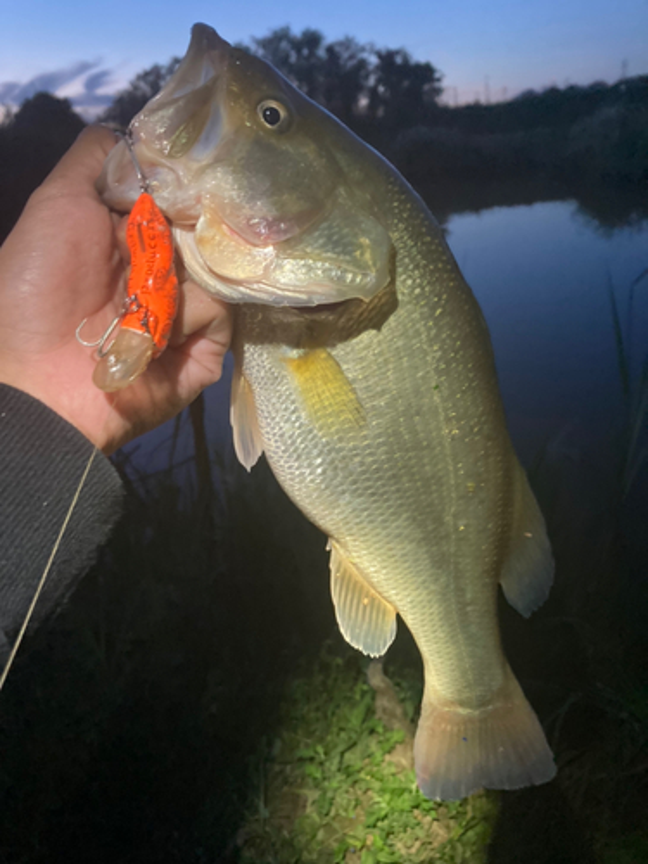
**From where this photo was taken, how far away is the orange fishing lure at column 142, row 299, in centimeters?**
about 24.1 cm

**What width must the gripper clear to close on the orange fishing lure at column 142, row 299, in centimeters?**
about 1.9 cm

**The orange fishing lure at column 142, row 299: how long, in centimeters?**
about 7.5 cm

